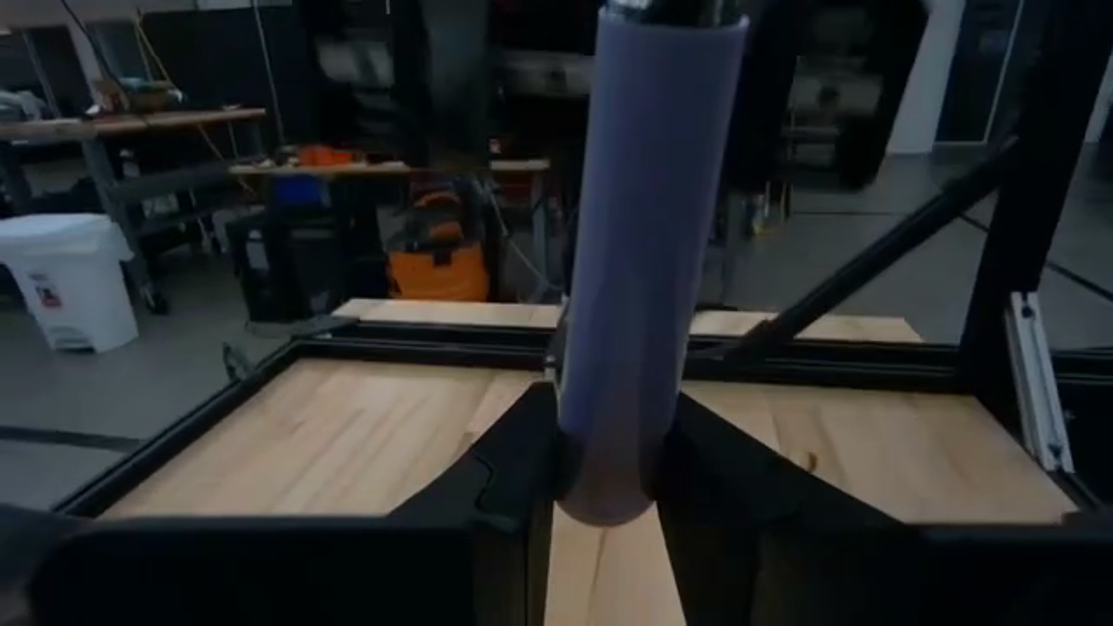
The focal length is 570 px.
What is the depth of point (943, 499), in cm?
41.4
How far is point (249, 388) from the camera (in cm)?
58.6
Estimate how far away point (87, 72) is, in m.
3.78
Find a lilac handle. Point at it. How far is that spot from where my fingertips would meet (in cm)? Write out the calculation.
Where the fingertips would meet: pixel (612, 416), depth ≈ 11.0 cm
Lilac handle: pixel (635, 261), depth ≈ 7.3 cm
Ahead = object depth - fingertip depth = 7.3 - 11.0 = -3.7 cm
Right of the fingertips ≈ 0.0 cm
Down from the fingertips ≈ -2.6 cm
Total distance = sqrt(ahead^2 + right^2 + down^2) = sqrt((-3.7)^2 + 0.0^2 + (-2.6)^2) = 4.5 cm
